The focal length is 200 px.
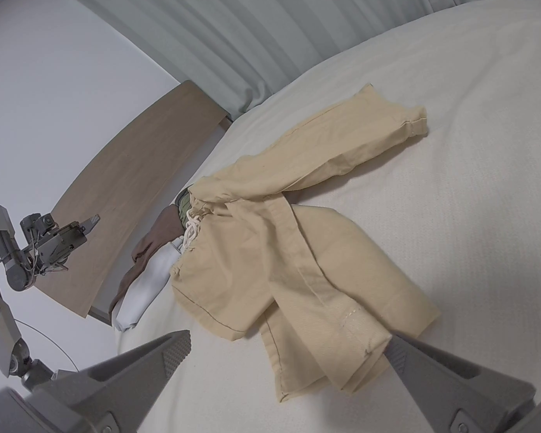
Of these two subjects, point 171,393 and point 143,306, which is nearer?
point 171,393

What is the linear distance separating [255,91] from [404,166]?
4.348 ft

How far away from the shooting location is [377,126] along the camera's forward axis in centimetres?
17.2

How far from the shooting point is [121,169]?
2.982 ft

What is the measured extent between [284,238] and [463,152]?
0.570ft

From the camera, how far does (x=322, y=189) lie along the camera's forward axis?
217 mm

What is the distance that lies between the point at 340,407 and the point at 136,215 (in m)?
1.114

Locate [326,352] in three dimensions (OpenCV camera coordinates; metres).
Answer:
(0.033, 0.081, 0.103)

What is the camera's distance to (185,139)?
46.14 inches

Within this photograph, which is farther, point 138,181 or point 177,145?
point 177,145

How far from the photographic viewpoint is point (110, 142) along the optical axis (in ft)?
2.925

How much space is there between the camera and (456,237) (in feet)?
0.310

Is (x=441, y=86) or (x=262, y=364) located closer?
(x=262, y=364)

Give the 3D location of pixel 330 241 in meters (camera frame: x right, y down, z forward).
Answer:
(0.048, 0.020, 0.156)

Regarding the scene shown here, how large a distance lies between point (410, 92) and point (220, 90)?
1306 mm

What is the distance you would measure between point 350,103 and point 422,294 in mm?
332

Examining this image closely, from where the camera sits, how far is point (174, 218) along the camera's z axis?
1.810ft

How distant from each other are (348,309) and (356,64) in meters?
0.678

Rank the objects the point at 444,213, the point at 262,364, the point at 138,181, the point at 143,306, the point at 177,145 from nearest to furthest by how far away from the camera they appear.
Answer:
the point at 444,213
the point at 262,364
the point at 143,306
the point at 138,181
the point at 177,145

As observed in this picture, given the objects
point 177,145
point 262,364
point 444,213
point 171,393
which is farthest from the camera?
point 177,145

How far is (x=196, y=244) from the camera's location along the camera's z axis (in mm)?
381

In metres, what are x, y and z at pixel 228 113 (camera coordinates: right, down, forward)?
(-0.304, -0.739, 1.368)

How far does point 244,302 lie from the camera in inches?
6.86
